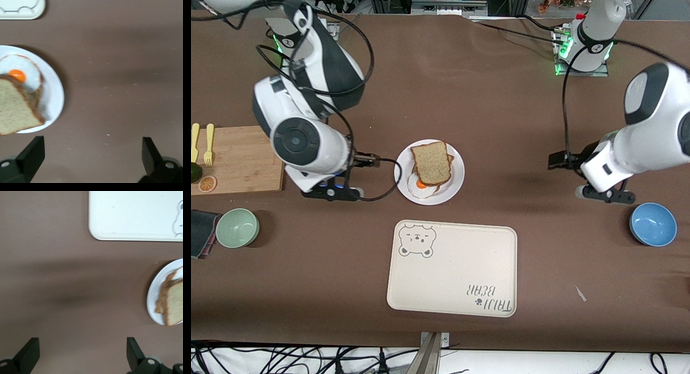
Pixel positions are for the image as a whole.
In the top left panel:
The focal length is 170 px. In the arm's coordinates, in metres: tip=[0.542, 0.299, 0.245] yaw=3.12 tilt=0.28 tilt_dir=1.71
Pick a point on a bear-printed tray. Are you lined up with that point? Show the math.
Bear-printed tray: pixel (36, 9)
Where the gripper would land: (95, 65)
Error right in the image ≈ -0.114 m
Error up in the image ≈ 0.124 m
Image right, in the arm's axes = (cos(yaw), sin(yaw)) = (cos(3.12), sin(3.12)) = (-1.000, 0.022)
Image up, in the arm's axes = (-sin(yaw), cos(yaw)) = (-0.022, -1.000)
Move = error right × image right + error up × image up = -0.114 × (-1.000, 0.022) + 0.124 × (-0.022, -1.000) = (0.111, -0.127) m
Goal = tip + move = (0.542, 0.299) + (0.111, -0.127) = (0.653, 0.172) m
Length of the move = √(0.111² + (-0.127)²) = 0.169 m
Lined up (within 0.02 m)? 0.169 ≥ 0.02, so no
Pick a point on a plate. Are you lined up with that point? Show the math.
Plate: pixel (55, 99)
Where the gripper would land: (95, 65)
Error right in the image ≈ -0.096 m
Error up in the image ≈ -0.075 m
Image right, in the arm's axes = (cos(yaw), sin(yaw)) = (cos(3.12), sin(3.12)) = (-1.000, 0.022)
Image up, in the arm's axes = (-sin(yaw), cos(yaw)) = (-0.022, -1.000)
Move = error right × image right + error up × image up = -0.096 × (-1.000, 0.022) + (-0.075) × (-0.022, -1.000) = (0.098, 0.073) m
Goal = tip + move = (0.542, 0.299) + (0.098, 0.073) = (0.640, 0.372) m
Length of the move = √(0.098² + 0.073²) = 0.122 m
Lined up (within 0.02 m)? 0.122 ≥ 0.02, so no
